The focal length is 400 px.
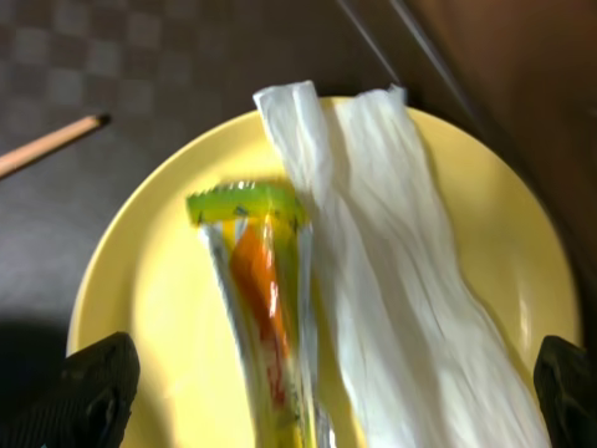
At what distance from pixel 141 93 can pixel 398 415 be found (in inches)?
6.36

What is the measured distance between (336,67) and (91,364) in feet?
0.43

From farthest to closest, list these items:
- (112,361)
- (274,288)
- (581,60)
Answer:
1. (581,60)
2. (274,288)
3. (112,361)

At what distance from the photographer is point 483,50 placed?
0.17 meters

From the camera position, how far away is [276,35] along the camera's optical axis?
6.20 inches

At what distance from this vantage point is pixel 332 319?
0.530 feet

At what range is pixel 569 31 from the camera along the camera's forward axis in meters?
0.17

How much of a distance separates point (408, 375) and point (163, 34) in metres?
0.17

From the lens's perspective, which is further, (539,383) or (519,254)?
(519,254)

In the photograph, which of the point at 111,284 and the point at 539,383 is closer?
the point at 539,383

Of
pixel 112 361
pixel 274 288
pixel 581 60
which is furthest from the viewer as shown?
pixel 581 60

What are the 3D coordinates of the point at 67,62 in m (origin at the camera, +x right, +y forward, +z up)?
(-0.084, 0.154, 0.059)

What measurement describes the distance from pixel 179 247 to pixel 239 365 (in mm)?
53

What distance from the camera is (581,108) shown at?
0.17 m

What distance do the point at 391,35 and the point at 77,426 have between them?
0.528 feet

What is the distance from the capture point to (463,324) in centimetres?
16.8

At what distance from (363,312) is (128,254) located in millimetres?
92

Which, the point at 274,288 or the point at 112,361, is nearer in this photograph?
the point at 112,361

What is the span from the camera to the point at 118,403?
8.6 cm

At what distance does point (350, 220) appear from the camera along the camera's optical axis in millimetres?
157

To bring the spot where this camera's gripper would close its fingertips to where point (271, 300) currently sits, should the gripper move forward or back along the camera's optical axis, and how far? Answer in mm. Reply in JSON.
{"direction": "forward", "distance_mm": 56}

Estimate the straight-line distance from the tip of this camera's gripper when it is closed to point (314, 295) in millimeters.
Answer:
67

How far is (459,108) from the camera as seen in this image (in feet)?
0.54

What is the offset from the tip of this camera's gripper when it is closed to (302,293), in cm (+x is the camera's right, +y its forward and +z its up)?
(-0.6, 5.9, 0.8)

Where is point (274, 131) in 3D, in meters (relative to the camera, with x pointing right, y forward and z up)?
(-0.008, 0.138, 0.031)

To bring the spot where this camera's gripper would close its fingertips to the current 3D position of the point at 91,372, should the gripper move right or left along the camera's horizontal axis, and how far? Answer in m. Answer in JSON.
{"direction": "left", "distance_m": 0.045}

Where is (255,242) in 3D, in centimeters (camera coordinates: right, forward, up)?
(-1.5, 14.9, -0.7)
